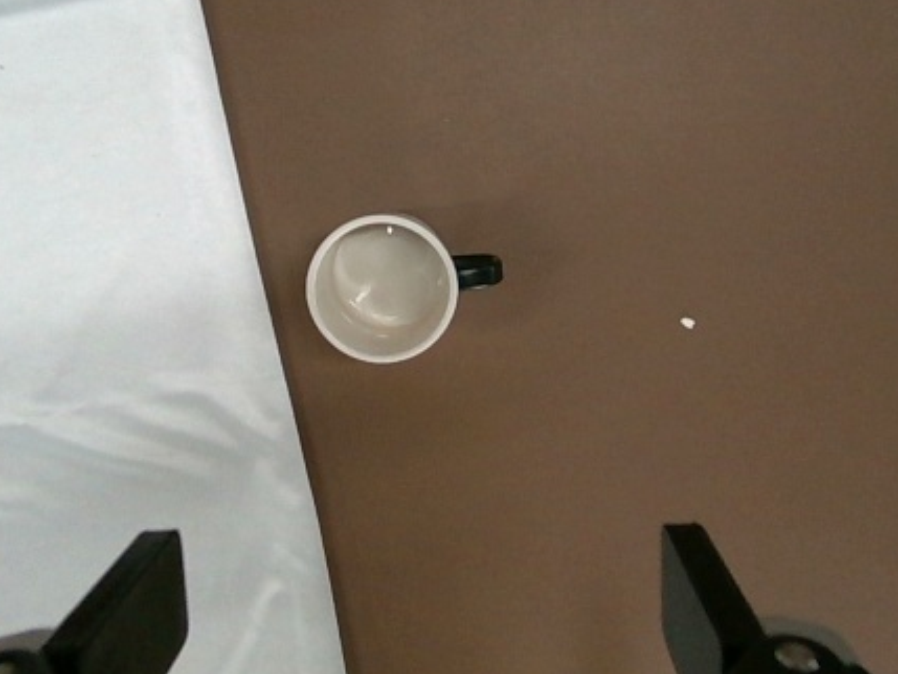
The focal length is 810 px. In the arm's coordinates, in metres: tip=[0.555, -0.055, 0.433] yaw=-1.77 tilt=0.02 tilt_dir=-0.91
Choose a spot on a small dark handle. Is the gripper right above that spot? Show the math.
Small dark handle: at (476, 271)
Where the gripper would land: (447, 282)
Error right in the image ≈ 0.019 m
Error up in the image ≈ 0.004 m
Image right, in the arm's axes = (cos(yaw), sin(yaw)) = (cos(-1.77), sin(-1.77)) = (-0.198, -0.980)
Image up, in the arm's axes = (-sin(yaw), cos(yaw)) = (0.980, -0.198)
Move = error right * image right + error up * image up = 0.019 * (-0.198, -0.980) + 0.004 * (0.980, -0.198) = (0.000, -0.019) m
New position = tip + move = (0.555, -0.055) + (0.000, -0.019) = (0.555, -0.074) m
Distance to move = sqrt(0.000^2 + (-0.019)^2) = 0.019 m
Lined up (within 0.02 m)? 0.019 < 0.02, so yes
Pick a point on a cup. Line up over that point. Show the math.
Cup: at (382, 281)
Where the gripper would land: (447, 282)
Error right in the image ≈ -0.049 m
Error up in the image ≈ -0.010 m
Image right, in the arm's axes = (cos(yaw), sin(yaw)) = (cos(-1.77), sin(-1.77)) = (-0.198, -0.980)
Image up, in the arm's axes = (-sin(yaw), cos(yaw)) = (0.980, -0.198)
Move = error right * image right + error up * image up = -0.049 * (-0.198, -0.980) + (-0.010) * (0.980, -0.198) = (0.000, 0.050) m
New position = tip + move = (0.555, -0.055) + (0.000, 0.050) = (0.555, -0.005) m
Distance to move = sqrt(0.000^2 + 0.050^2) = 0.050 m
Lined up before the move (within 0.02 m)? 0.050 >= 0.02, so no
